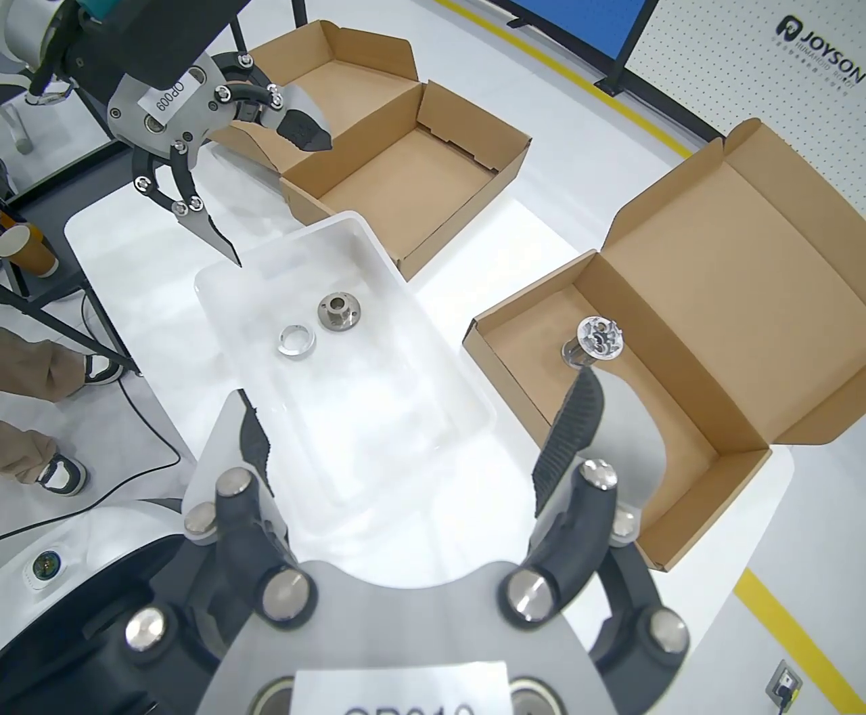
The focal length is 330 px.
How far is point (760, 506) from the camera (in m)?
0.384
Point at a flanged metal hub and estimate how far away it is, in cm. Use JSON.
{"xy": [339, 312], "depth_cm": 41.2}
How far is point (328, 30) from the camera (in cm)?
53.6
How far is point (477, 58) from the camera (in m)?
1.486
